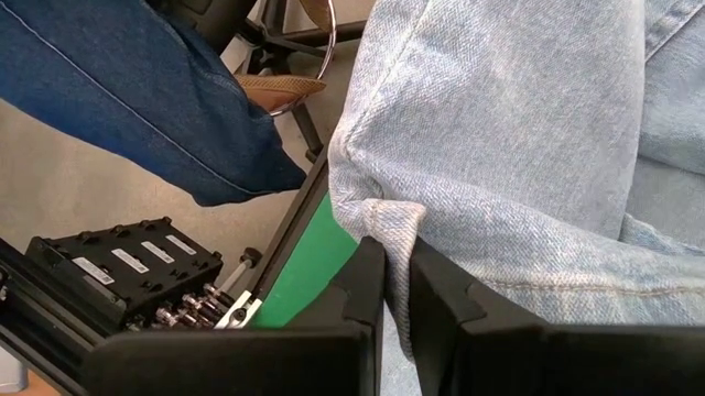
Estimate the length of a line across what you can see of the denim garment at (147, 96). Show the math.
Physical size ~ 19.6 cm
Edge pixels: (118, 153), (184, 27)
Size in pixels = sqrt((184 - 118)**2 + (153 - 27)**2) = 142 px
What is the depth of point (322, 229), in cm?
28.6
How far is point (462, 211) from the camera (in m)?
0.113
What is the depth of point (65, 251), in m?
0.354
